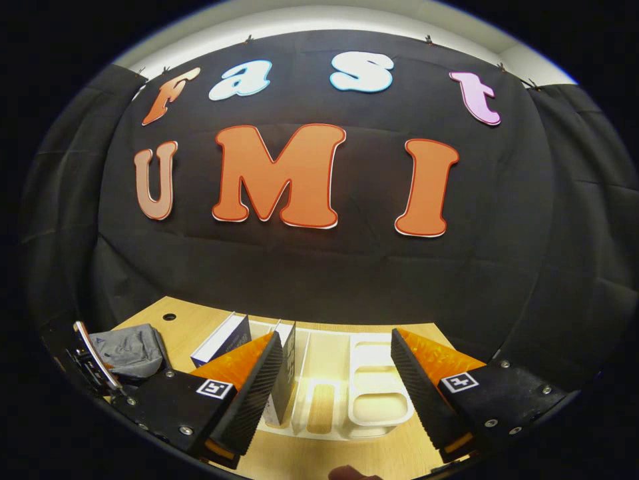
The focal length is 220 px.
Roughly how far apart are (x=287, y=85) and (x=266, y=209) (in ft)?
1.469

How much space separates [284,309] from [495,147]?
3.118 feet

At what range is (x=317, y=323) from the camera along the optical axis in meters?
0.702

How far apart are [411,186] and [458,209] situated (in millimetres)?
172

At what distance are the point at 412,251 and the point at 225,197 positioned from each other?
1.914 feet

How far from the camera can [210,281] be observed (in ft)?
2.267

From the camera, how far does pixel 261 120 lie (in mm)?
522

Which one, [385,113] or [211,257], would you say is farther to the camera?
[211,257]

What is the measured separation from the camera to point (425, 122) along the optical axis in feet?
1.519

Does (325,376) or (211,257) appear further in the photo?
(211,257)

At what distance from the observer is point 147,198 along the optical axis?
2.035ft

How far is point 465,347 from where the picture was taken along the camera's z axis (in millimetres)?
657

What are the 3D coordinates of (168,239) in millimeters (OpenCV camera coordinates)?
(-574, -9, 663)

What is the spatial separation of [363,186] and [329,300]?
409 mm

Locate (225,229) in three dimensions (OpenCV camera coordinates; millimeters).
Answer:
(-296, -38, 626)

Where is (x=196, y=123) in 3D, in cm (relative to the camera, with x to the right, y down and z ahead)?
(-42.8, -45.8, 54.0)

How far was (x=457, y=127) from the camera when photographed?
45.0 centimetres

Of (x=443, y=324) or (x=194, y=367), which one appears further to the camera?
(x=443, y=324)

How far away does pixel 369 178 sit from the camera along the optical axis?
0.533m

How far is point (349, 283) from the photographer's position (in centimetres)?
63.3

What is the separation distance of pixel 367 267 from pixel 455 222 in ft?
1.015
